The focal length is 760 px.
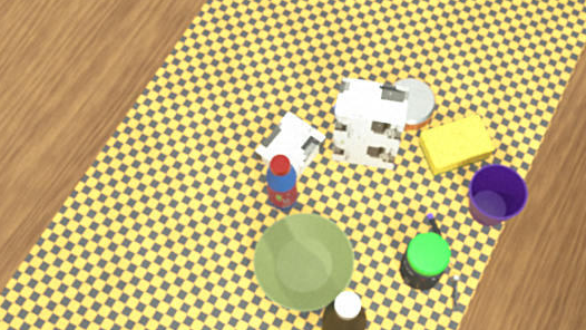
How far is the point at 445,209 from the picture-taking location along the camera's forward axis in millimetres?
1198

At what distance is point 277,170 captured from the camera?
1080 millimetres

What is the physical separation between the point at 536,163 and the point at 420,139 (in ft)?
2.660

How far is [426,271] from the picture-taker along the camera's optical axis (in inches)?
41.70

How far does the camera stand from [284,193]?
3.714 ft

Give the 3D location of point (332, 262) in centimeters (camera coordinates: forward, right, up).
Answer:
(116.3, 6.1, -15.0)

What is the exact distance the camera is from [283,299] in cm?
112.9

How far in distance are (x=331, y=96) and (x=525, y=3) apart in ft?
1.315

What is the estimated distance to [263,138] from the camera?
4.107 feet

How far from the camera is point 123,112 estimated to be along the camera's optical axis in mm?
1996

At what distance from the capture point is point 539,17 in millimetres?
1335

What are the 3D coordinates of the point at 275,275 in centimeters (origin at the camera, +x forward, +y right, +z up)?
(115.6, -2.6, -16.8)

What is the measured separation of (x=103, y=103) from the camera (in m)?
2.007

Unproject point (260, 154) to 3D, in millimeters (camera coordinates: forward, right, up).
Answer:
(1208, -52, 17)
